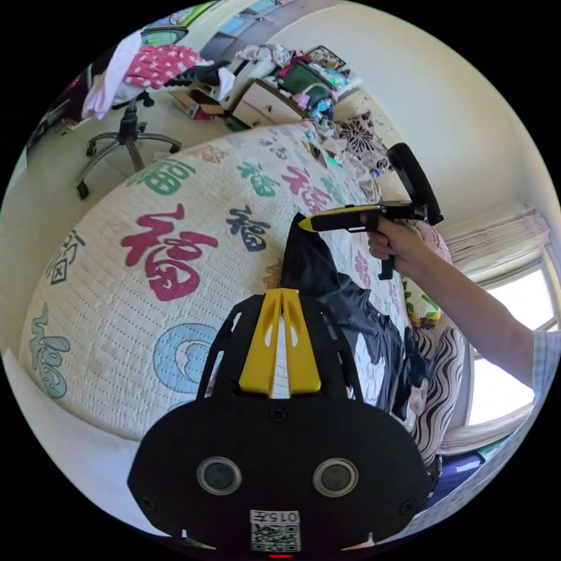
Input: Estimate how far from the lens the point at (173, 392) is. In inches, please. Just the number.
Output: 5.6
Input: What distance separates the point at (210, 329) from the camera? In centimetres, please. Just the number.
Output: 19.6
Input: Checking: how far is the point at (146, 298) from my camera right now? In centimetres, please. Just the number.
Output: 15.3
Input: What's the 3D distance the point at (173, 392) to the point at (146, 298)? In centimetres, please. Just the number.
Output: 11.4
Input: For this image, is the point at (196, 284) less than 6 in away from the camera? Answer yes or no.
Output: No
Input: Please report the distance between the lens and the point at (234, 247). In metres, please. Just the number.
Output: 0.254
